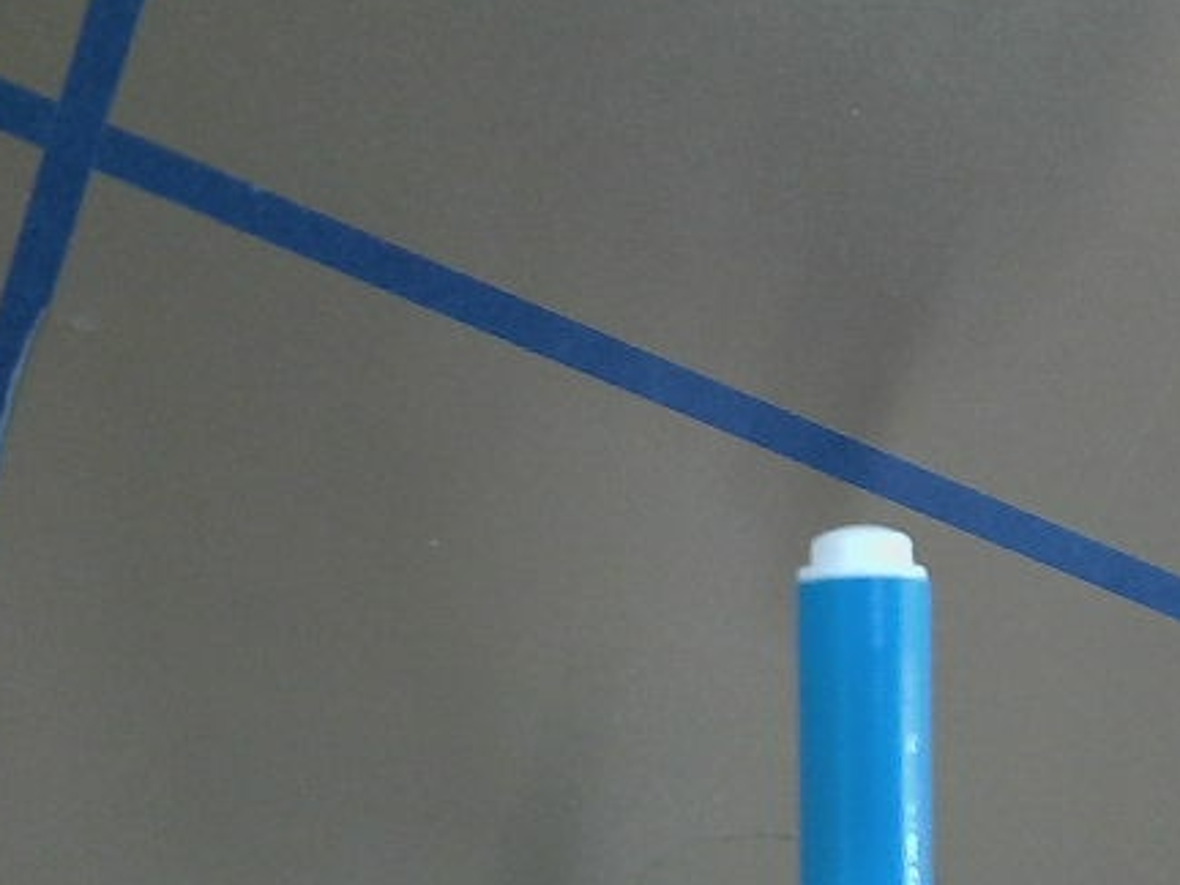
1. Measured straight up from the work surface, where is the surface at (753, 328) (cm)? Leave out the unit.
0.0
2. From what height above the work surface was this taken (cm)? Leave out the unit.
29.5
